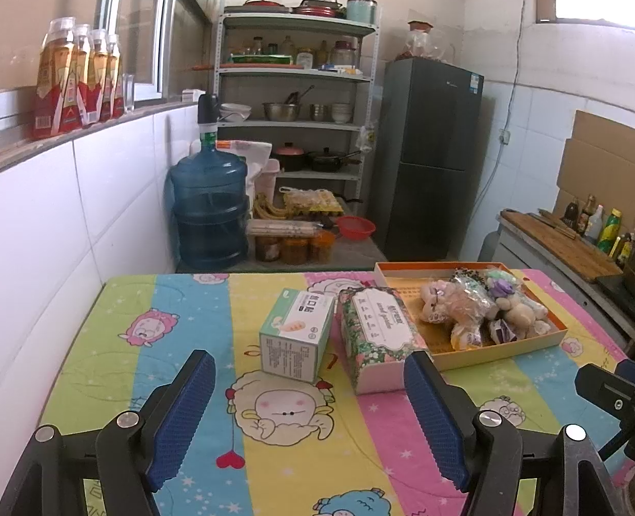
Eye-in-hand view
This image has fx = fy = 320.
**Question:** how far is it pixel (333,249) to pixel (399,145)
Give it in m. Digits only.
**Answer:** 1.052

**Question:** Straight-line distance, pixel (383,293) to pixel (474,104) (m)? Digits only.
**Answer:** 1.989

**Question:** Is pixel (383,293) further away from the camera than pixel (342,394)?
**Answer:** yep

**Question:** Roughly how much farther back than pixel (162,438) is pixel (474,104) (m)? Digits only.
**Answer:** 1.705

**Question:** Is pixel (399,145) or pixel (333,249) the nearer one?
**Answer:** pixel (333,249)

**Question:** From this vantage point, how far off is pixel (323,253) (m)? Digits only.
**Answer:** 1.171

